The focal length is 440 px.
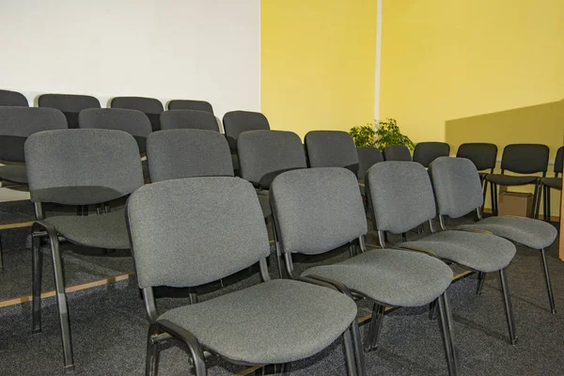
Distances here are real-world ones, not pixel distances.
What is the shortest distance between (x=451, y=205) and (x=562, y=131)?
3.38 m

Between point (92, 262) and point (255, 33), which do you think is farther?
point (255, 33)

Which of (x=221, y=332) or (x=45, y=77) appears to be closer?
(x=221, y=332)

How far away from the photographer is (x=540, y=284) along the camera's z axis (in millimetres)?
2756

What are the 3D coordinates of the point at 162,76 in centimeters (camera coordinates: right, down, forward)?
(-114, -106, 414)

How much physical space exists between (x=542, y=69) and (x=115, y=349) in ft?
17.5

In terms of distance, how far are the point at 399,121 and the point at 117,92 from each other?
13.5ft

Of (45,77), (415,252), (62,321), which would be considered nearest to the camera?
(62,321)

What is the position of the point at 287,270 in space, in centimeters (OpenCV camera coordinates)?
(2, 32, 168)

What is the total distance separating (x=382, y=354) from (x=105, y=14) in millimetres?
3506

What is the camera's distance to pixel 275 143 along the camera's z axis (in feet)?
9.02

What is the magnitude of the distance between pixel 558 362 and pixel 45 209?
2655mm

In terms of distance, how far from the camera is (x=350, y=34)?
6.12 metres

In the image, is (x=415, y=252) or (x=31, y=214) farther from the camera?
(x=31, y=214)

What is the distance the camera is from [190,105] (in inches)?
157

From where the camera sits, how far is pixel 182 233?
138cm

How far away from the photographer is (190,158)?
2330 millimetres

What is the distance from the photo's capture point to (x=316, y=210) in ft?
5.86

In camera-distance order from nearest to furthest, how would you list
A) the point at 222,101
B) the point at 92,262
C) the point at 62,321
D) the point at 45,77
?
1. the point at 62,321
2. the point at 92,262
3. the point at 45,77
4. the point at 222,101

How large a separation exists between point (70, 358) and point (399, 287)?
1182 millimetres

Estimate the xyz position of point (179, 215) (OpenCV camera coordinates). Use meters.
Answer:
(-0.33, 0.09, 1.38)

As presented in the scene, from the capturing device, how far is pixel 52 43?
351 cm

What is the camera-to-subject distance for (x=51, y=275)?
6.82ft
